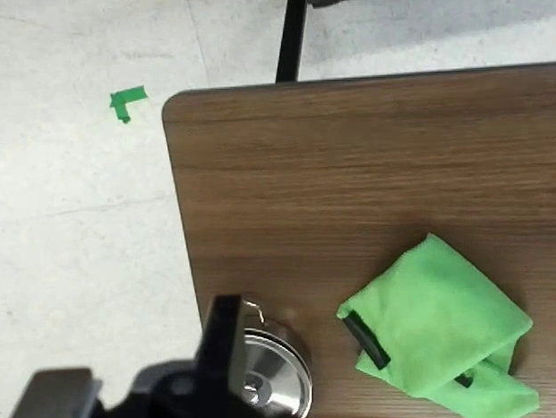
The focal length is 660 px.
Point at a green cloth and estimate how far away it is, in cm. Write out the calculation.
Location: (442, 319)
Endpoints: (374, 279), (524, 416)
Size in pixels = √((524 − 374)² + (416 − 279)²) = 203 px
Real size ≈ 15.3 cm
Distance from the camera = focal length × real size ÷ size in pixels = 660 × 15.3 ÷ 203 = 49.7 cm
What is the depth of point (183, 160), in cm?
50.2
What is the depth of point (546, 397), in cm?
52.3
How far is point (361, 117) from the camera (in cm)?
46.1
